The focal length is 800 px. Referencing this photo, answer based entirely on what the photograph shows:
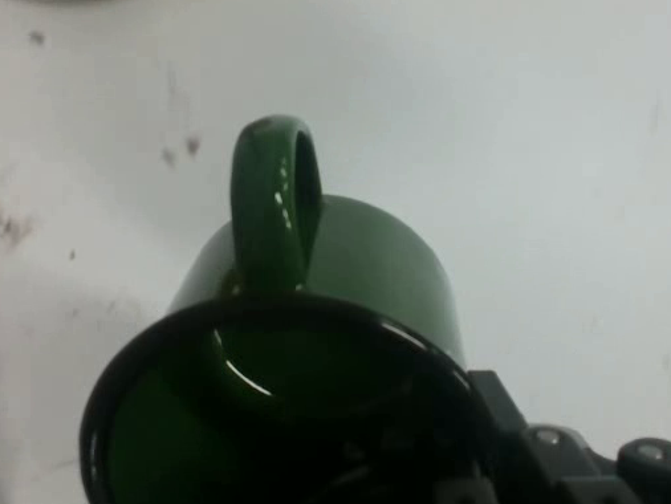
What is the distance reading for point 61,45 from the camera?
0.36 metres

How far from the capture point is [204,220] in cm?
36.3

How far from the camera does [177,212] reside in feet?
1.19

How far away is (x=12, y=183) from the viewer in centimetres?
35.6

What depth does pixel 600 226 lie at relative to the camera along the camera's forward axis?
0.39 metres

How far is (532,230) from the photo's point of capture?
383mm

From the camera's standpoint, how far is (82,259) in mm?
356

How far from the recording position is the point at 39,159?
35.8 cm

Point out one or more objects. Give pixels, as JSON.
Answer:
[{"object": "mug", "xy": [301, 389]}]

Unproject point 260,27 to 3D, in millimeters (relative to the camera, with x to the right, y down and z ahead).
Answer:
(-35, -105, 376)

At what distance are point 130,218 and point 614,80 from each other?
0.791 feet

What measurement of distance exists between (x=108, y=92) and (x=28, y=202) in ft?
0.20

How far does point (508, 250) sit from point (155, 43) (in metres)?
0.19

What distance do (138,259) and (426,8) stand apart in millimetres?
180

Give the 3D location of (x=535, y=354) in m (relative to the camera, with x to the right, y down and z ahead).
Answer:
(0.093, 0.048, 0.377)
